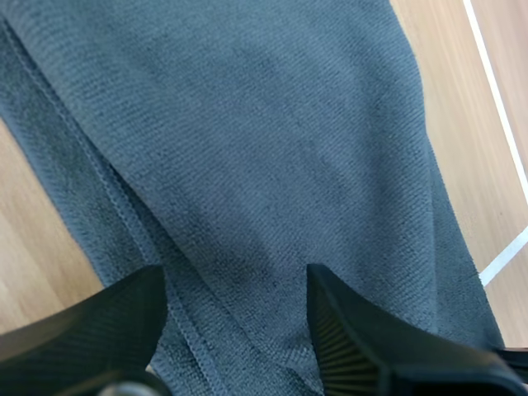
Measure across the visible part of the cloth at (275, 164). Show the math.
True size ~ 17.5 cm
Edges: (68, 229), (424, 119)
Apparent size = sqrt((424 - 68)**2 + (229 - 119)**2) = 373 px
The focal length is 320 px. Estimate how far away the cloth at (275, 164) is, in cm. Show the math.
Depth = focal length * true size / apparent size = 320 * 17.5 / 373 = 15.0 cm
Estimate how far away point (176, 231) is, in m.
0.125
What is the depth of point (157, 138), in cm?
12.0
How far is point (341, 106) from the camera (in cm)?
16.9
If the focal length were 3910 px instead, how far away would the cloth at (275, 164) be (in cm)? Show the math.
Depth = focal length * true size / apparent size = 3910 * 17.5 / 373 = 183.4 cm
